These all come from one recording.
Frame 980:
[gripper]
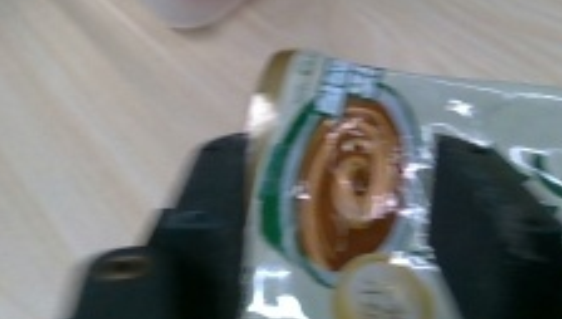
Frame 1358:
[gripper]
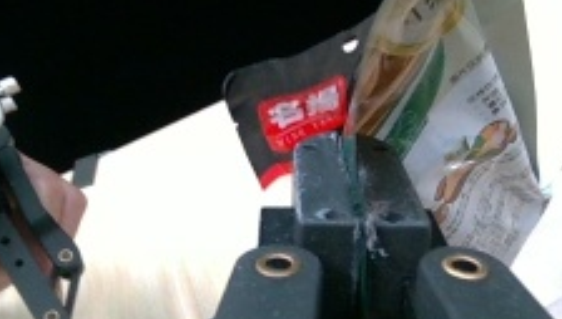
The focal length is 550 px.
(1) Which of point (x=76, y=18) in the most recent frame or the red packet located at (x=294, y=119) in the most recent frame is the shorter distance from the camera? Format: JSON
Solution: {"estimate": "red packet located at (x=294, y=119) in the most recent frame"}
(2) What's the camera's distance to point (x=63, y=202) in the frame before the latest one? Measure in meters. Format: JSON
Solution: {"estimate_m": 0.212}
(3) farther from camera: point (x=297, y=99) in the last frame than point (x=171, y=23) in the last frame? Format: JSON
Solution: {"estimate": false}
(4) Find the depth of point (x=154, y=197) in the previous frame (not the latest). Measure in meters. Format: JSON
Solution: {"estimate_m": 0.206}
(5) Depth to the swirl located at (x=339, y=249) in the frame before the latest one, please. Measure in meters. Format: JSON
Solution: {"estimate_m": 0.173}
